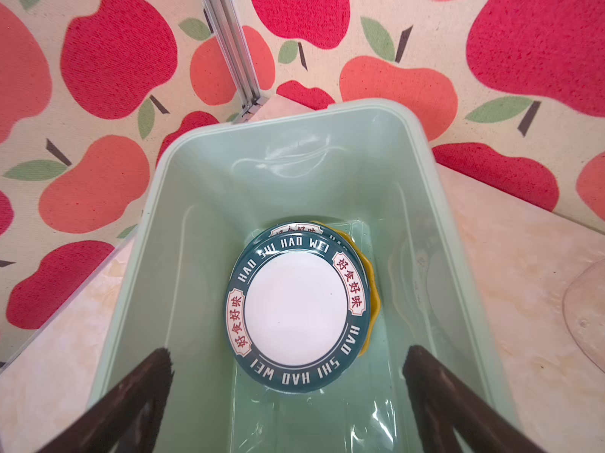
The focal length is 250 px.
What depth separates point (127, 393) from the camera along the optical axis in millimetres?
69

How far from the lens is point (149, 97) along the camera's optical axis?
429mm

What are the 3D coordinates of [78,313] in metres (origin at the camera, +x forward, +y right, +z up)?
(0.407, -0.376, -0.136)

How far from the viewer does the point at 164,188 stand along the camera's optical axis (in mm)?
244

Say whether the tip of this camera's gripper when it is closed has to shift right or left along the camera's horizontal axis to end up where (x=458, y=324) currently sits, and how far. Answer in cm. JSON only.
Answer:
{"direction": "right", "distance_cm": 10.6}

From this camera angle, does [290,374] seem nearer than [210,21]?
Yes

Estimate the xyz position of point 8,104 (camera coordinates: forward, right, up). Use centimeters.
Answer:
(29.4, -37.6, 14.5)

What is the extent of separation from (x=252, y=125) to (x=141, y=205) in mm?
390

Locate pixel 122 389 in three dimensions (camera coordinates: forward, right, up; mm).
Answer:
(69, -50, -42)

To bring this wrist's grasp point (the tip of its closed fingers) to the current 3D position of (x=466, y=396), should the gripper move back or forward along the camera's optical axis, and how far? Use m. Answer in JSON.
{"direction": "back", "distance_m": 0.023}

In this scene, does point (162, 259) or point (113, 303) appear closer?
point (162, 259)

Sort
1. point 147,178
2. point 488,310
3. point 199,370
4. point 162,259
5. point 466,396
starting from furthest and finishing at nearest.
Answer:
point 147,178
point 488,310
point 199,370
point 162,259
point 466,396

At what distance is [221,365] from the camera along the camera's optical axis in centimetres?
31.5

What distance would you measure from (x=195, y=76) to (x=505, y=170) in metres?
0.556

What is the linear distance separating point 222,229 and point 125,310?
16.7 cm

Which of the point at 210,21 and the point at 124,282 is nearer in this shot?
the point at 124,282

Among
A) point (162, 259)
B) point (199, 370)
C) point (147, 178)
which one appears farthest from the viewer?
point (147, 178)

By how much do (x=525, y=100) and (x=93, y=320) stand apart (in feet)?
2.201

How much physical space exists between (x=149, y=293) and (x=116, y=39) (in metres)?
0.378

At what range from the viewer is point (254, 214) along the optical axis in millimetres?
390

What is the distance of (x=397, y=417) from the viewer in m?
0.300

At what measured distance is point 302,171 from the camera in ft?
1.035

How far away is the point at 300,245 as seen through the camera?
1.177 ft

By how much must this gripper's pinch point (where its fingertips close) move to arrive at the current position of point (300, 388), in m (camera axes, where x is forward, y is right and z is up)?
(0.182, 0.004, -0.115)

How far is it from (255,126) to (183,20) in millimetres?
332

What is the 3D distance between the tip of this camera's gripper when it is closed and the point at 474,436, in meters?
0.057

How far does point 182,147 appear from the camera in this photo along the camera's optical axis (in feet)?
0.865
